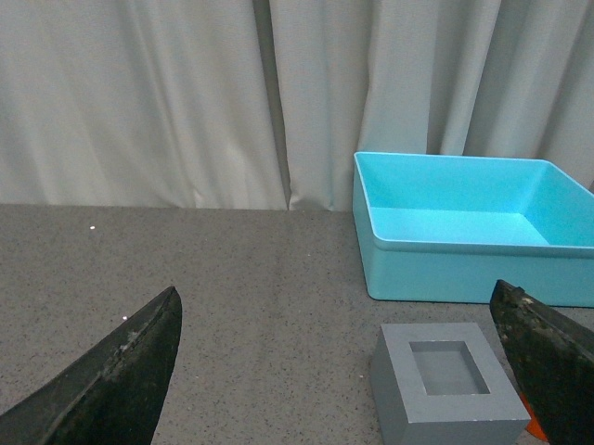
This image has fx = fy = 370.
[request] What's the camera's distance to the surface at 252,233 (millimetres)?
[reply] 586 millimetres
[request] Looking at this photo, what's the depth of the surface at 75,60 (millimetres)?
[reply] 502 millimetres
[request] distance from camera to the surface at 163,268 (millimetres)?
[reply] 509 millimetres
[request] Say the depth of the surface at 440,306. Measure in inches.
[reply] 18.2 inches
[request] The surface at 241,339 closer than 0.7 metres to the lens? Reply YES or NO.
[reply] YES
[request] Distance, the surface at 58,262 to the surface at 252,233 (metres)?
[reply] 0.277 metres
